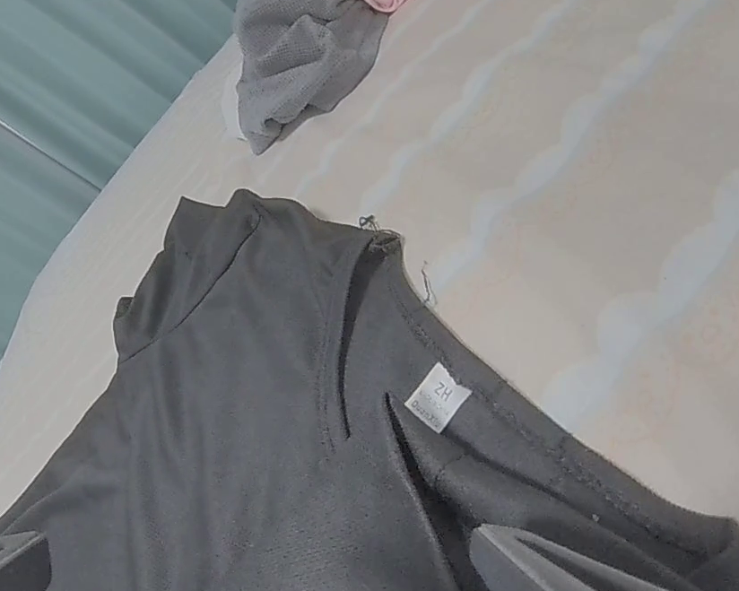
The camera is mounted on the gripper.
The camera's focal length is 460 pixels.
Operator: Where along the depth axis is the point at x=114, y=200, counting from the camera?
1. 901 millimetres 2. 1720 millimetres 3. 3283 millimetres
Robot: 1
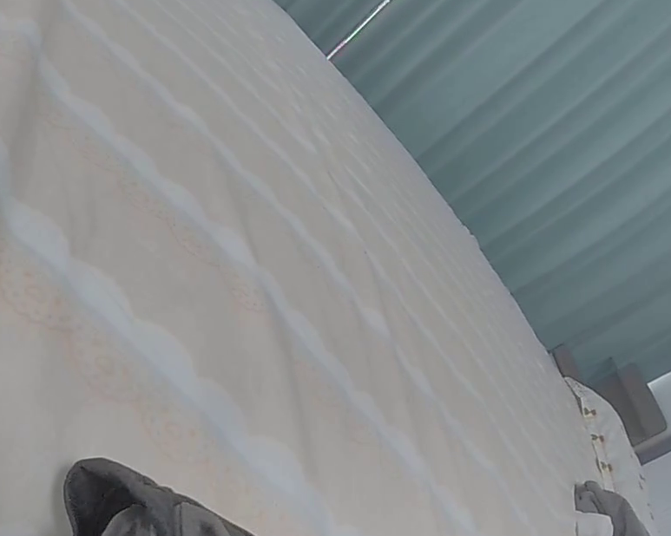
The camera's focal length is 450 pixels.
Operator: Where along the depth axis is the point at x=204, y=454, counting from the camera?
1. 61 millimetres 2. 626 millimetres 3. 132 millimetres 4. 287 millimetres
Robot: 3
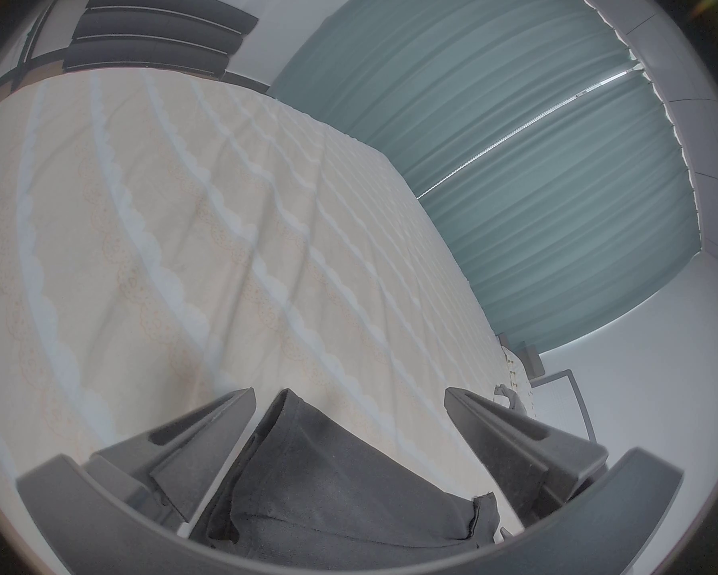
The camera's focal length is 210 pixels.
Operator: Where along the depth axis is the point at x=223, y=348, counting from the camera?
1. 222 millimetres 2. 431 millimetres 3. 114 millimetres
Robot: 3
